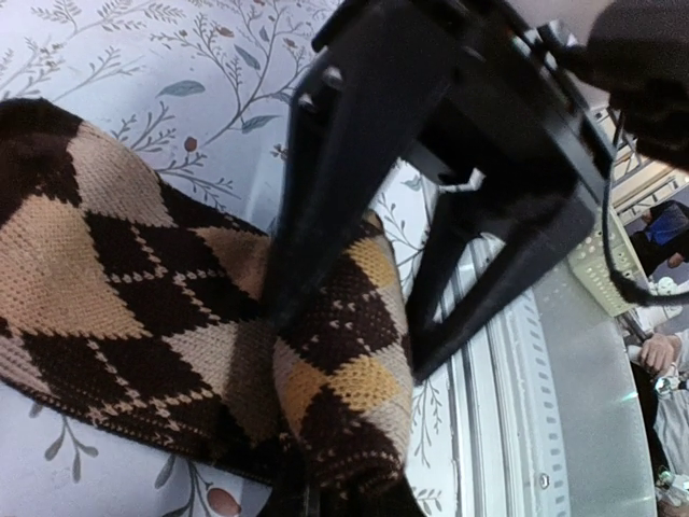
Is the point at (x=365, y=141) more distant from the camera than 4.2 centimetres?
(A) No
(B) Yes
(B)
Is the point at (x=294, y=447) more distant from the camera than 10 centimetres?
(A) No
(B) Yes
(A)
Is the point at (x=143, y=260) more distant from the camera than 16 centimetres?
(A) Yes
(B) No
(B)
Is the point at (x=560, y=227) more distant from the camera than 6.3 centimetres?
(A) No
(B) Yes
(B)
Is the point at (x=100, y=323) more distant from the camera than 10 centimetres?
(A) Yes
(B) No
(B)
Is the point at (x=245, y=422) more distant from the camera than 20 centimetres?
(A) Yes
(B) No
(B)
